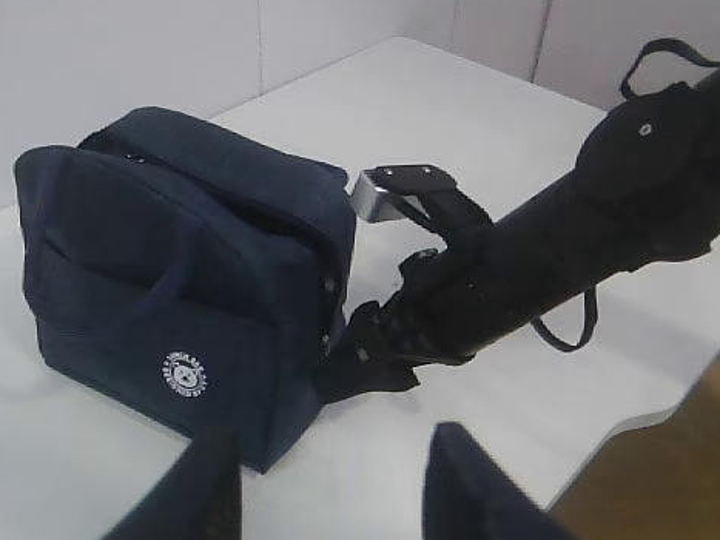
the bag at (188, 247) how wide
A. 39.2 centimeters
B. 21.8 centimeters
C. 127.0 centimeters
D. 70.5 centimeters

B

